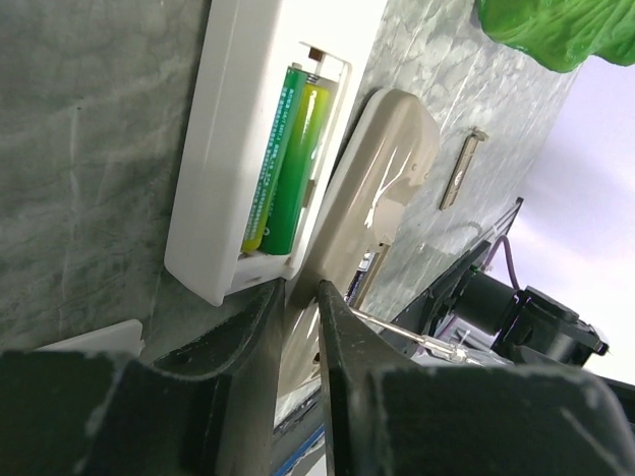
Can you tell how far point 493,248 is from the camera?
62.4 cm
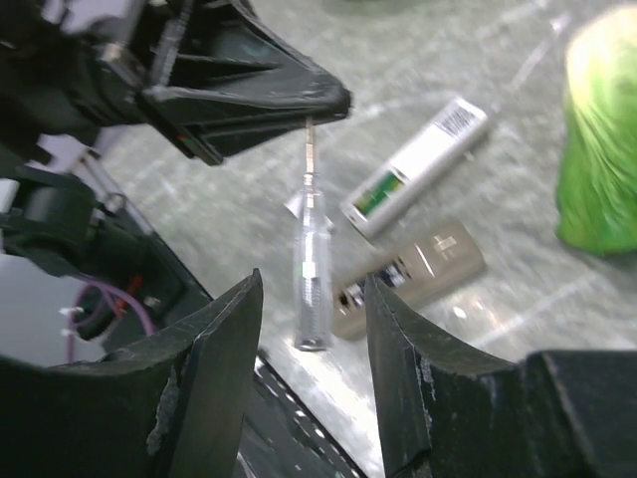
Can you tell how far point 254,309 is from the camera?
13.6 cm
